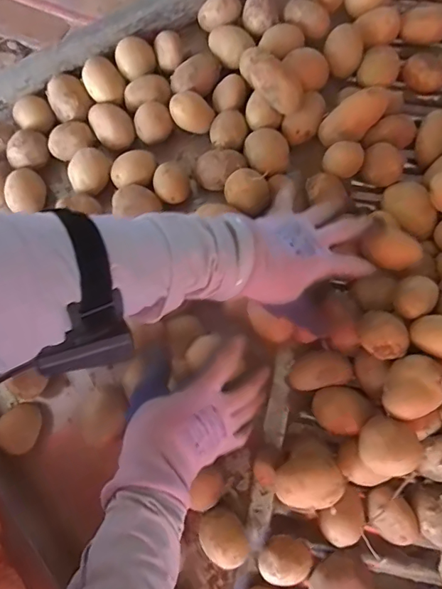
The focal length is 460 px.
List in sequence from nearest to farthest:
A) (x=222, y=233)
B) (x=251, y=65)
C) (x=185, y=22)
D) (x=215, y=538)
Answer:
(x=222, y=233), (x=215, y=538), (x=251, y=65), (x=185, y=22)

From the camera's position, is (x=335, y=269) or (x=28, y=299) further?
(x=335, y=269)

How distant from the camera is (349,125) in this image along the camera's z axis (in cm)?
51.1

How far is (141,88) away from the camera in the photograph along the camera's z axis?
54.9cm

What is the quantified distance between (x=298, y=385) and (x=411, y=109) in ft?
1.23

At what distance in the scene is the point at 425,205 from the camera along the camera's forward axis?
1.610 feet

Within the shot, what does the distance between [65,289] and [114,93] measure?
378 mm

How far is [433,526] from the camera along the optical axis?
41.1 centimetres

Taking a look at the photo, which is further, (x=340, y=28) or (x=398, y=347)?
(x=340, y=28)

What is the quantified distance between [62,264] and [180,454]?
0.19m

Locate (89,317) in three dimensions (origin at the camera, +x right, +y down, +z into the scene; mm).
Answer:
(-84, 15, 291)

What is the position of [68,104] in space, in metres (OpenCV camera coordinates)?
(-0.180, -0.225, 0.546)

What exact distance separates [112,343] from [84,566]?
16.0 cm

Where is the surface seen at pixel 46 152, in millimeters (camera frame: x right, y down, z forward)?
(-208, -168, 547)

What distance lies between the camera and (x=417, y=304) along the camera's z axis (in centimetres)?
42.6

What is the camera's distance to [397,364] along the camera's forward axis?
420 millimetres

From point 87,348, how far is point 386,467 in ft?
0.93

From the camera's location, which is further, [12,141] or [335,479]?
[12,141]

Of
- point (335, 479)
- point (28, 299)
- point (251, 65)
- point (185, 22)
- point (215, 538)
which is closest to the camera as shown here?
point (28, 299)

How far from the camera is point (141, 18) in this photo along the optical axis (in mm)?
560

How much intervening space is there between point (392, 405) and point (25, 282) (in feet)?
1.07

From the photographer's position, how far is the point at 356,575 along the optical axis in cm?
40.1

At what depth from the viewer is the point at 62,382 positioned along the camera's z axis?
50.2cm
